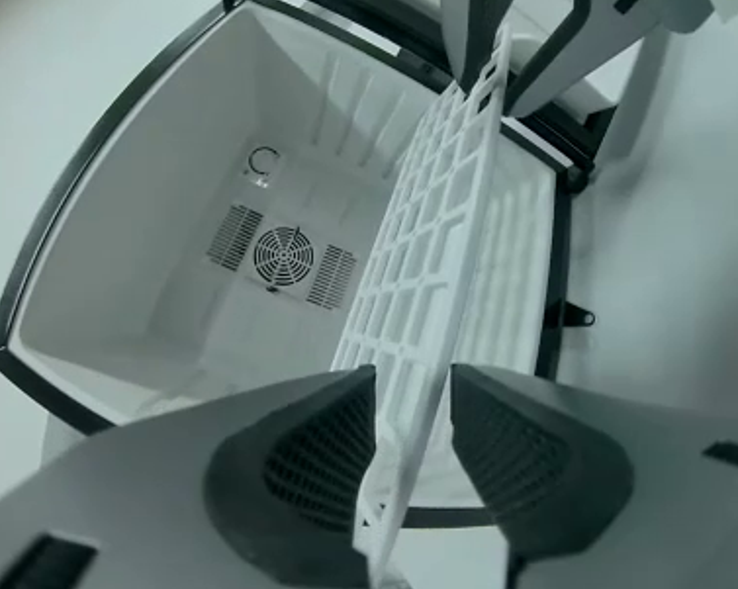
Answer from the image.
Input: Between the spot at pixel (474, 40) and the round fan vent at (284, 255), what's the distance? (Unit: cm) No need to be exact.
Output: 35 cm
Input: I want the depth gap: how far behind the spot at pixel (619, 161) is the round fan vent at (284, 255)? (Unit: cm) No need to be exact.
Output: 16 cm
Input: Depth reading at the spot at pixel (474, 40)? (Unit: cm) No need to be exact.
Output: 11 cm
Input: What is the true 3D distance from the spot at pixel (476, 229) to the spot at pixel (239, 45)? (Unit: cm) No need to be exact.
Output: 31 cm
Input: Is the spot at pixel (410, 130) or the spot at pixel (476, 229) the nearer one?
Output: the spot at pixel (476, 229)
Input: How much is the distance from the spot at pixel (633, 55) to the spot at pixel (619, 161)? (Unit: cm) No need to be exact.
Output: 12 cm
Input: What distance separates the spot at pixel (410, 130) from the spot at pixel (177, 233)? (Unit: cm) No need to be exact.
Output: 31 cm
